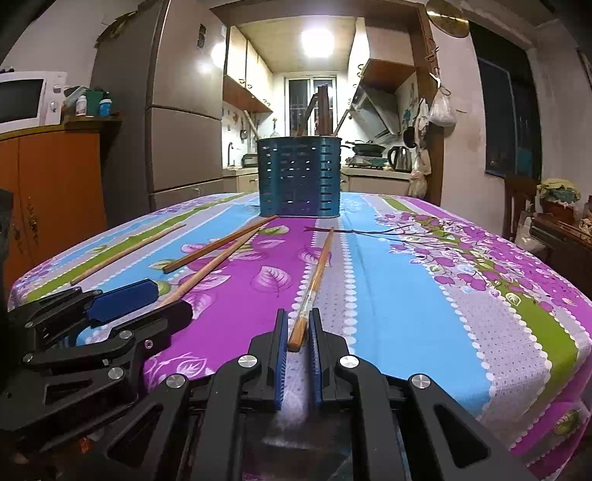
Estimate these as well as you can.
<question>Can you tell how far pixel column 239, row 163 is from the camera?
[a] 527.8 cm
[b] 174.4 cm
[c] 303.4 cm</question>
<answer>c</answer>
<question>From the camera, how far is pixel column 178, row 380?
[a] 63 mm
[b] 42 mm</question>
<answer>a</answer>
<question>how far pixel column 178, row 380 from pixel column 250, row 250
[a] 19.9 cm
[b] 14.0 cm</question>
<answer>a</answer>
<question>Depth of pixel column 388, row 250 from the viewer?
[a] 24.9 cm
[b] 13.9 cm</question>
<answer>a</answer>
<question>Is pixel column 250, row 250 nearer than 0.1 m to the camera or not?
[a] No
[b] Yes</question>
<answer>a</answer>
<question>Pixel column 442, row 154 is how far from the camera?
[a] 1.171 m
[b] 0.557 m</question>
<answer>a</answer>
